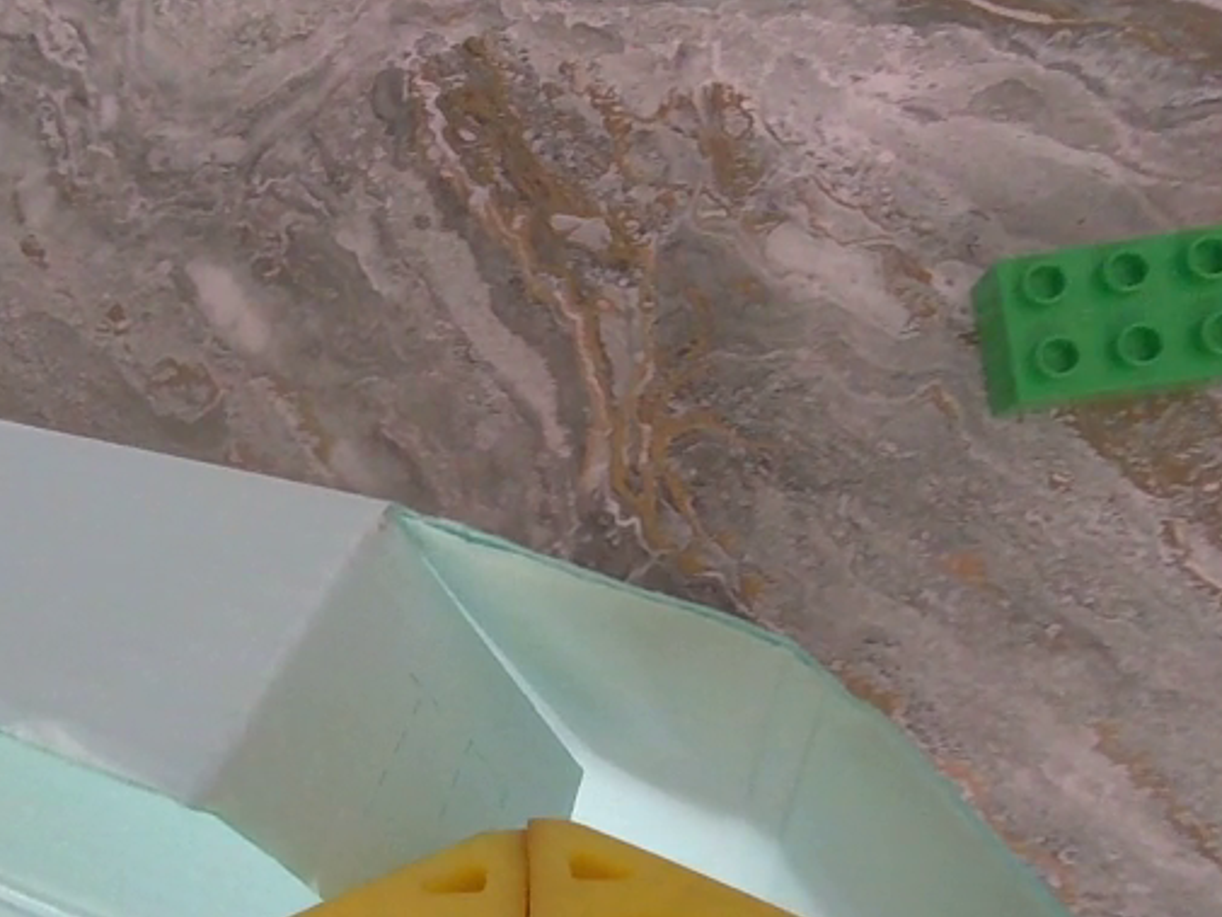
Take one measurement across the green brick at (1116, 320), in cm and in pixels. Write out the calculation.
Real size: about 3.1 cm
Edges: (1106, 245), (1127, 393)
Size in pixels = sqrt((1127 - 1106)^2 + (393 - 245)^2) = 149 px
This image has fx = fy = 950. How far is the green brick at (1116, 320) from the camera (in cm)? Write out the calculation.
Distance from the camera = focal length * real size / size in pixels = 950 * 3.1 / 149 = 19.8 cm
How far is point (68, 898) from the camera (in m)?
0.187
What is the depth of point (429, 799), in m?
0.102
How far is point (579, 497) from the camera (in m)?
0.235
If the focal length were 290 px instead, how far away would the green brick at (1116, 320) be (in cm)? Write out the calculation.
Distance from the camera = focal length * real size / size in pixels = 290 * 3.1 / 149 = 6.0 cm
